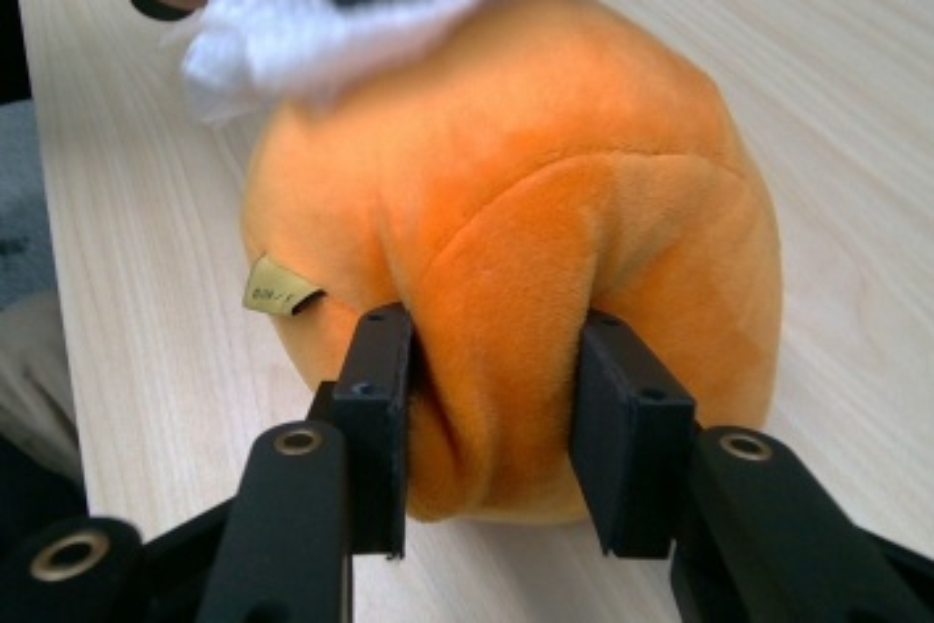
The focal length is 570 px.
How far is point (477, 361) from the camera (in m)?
0.09
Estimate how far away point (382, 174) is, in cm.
11.4
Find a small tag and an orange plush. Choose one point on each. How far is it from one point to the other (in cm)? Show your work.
Small tag: pixel (277, 290), depth ≈ 11.8 cm
Orange plush: pixel (519, 187), depth ≈ 10.0 cm
Difference across the image ≈ 5.0 cm
Depth difference = 11.8 - 10.0 = 1.8 cm
Total distance = √(difference across the image² + depth difference²) = √(5.0² + 1.8²) = 5.3 cm
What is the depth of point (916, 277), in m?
0.18
